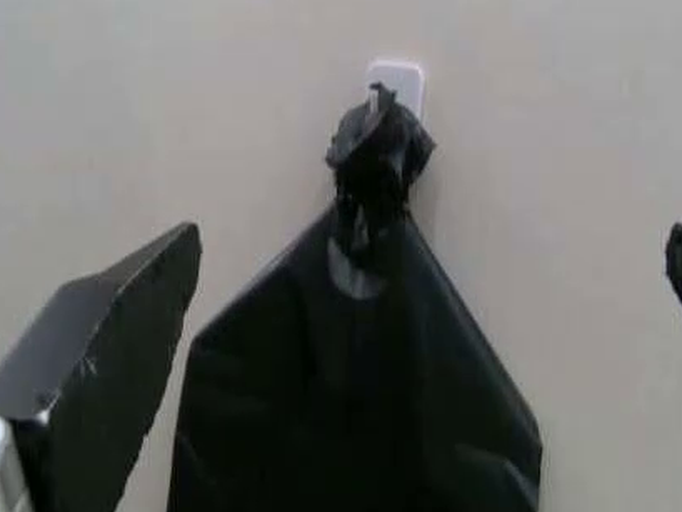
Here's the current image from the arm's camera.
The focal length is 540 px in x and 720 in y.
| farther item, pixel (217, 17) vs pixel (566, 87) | pixel (217, 17) |
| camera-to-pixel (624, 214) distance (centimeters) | 37 |
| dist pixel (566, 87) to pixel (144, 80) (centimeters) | 41 |
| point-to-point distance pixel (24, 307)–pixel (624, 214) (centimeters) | 61 |
